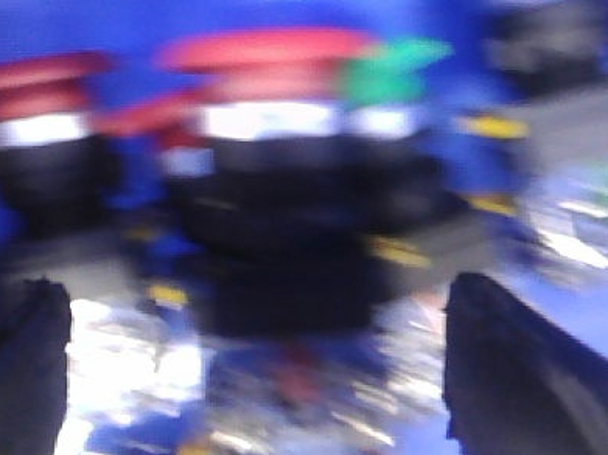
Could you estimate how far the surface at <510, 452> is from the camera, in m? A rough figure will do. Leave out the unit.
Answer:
0.10
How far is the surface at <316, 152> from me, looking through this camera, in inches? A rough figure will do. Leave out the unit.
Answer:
5
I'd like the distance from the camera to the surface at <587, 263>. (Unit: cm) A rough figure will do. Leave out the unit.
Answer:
17
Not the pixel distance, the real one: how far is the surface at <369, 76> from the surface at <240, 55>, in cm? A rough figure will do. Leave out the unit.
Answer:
4
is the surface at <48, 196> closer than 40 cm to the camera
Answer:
yes
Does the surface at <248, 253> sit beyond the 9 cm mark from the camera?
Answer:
yes
